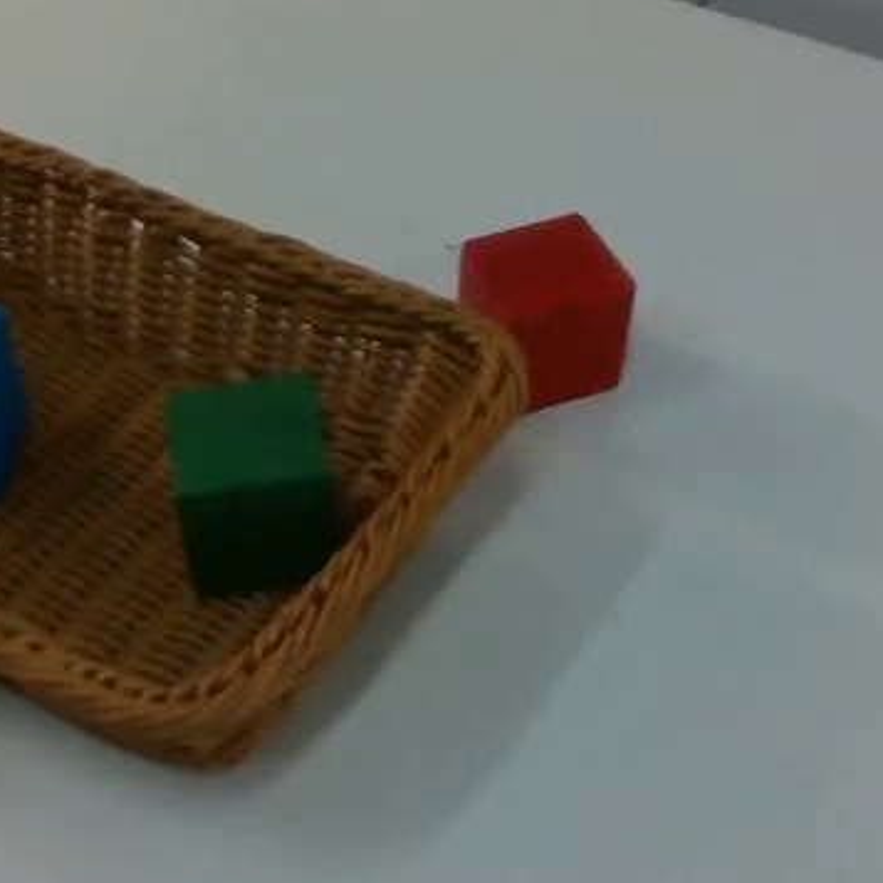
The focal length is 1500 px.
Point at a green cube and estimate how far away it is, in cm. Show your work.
Location: (251, 463)
Edge pixels: (238, 383), (270, 586)
Size in pixels = √((270 − 238)² + (586 − 383)²) = 206 px
True size ≈ 6.7 cm
Depth = focal length × true size / size in pixels = 1500 × 6.7 / 206 = 48.8 cm
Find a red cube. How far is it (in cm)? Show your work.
Location: (547, 280)
Edge pixels: (529, 226), (577, 398)
Size in pixels = √((577 − 529)² + (398 − 226)²) = 179 px
True size ≈ 6.6 cm
Depth = focal length × true size / size in pixels = 1500 × 6.6 / 179 = 55.3 cm
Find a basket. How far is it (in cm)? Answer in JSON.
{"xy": [139, 293], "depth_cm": 57.6}
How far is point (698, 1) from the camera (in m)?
0.80
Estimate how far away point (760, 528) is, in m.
0.53
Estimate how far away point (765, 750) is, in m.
0.47
